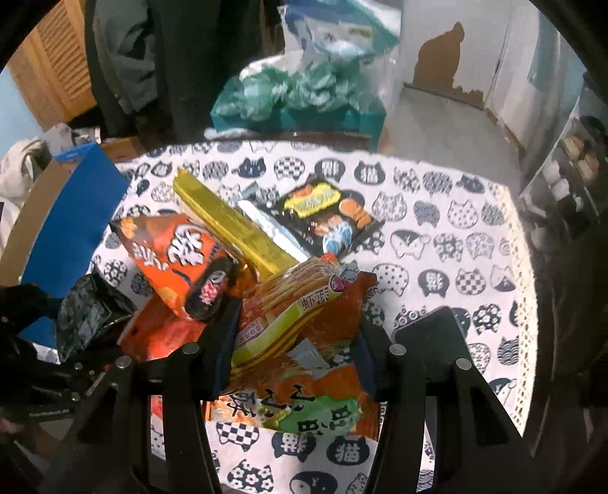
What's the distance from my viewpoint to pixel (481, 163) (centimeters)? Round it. 78 centimetres
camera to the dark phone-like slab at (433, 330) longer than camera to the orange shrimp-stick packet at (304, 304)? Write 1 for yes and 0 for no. 1
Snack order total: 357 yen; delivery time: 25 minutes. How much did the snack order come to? 357 yen
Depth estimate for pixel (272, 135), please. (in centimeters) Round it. 43 centimetres
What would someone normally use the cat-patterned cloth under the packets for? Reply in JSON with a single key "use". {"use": "covering a table"}
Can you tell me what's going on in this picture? A black gripper is at a table with a cat-print cover, where colourful snack packets are piled up beside a dark slab, with a cluttered room behind.
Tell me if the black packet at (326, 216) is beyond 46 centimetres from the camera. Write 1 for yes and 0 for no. 0
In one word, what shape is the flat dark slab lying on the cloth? Rectangular
